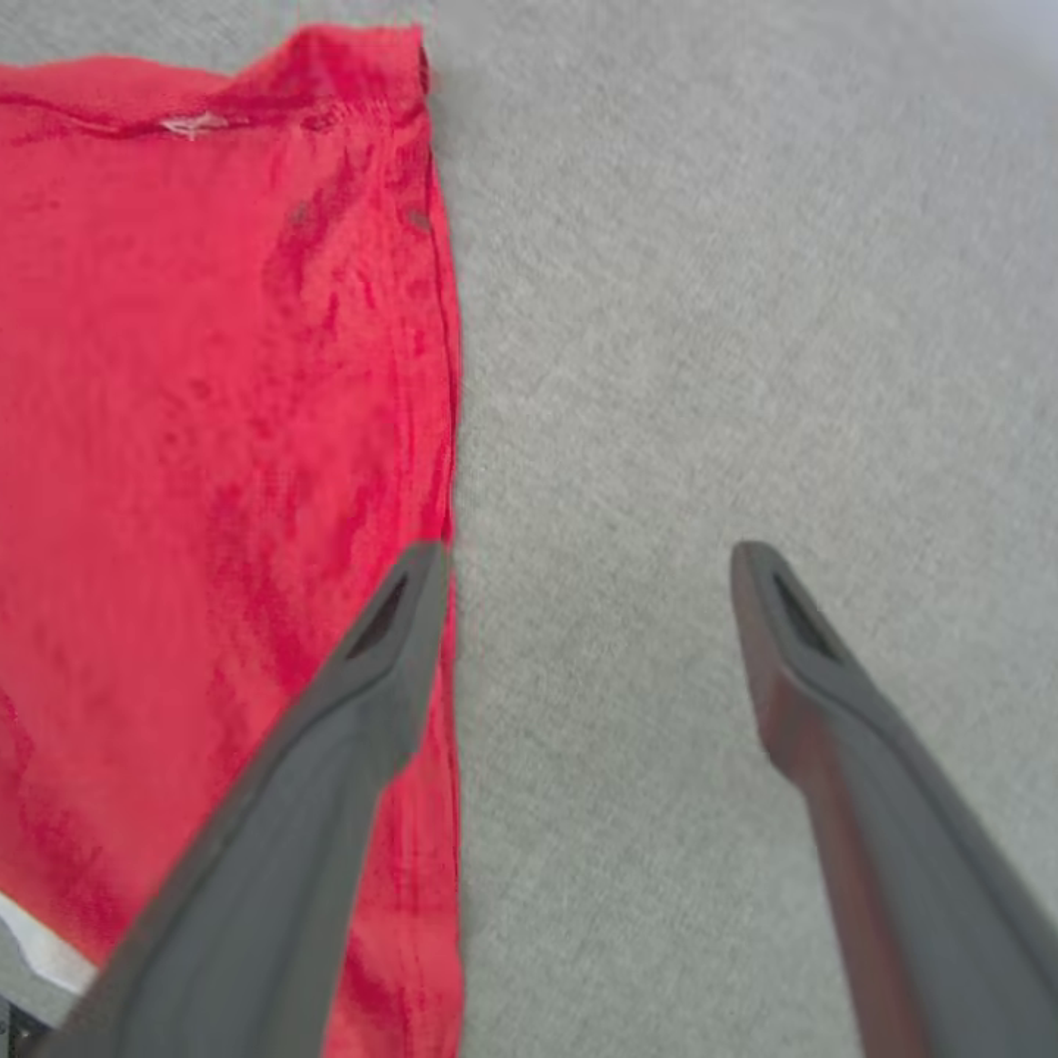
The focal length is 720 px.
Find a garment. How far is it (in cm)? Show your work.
Position in the image: (49, 303)
Endpoints: (49, 66), (49, 974)
Size in pixels = 974 - 66 = 908 px
Actual size ~ 28.3 cm
Distance from the camera = focal length * actual size / size in pixels = 720 * 28.3 / 908 = 22.4 cm
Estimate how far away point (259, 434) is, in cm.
21.8
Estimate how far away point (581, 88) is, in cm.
25.0
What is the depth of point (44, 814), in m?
0.199
